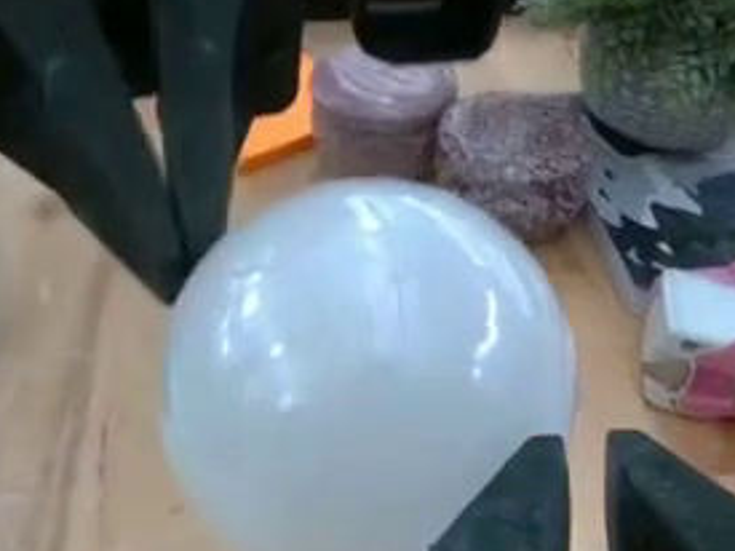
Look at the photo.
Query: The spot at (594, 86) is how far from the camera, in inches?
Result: 14.6 in
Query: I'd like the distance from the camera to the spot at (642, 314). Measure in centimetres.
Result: 31.5 cm
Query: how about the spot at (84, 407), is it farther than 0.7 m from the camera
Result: No
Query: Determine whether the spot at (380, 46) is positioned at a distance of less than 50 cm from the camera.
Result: Yes
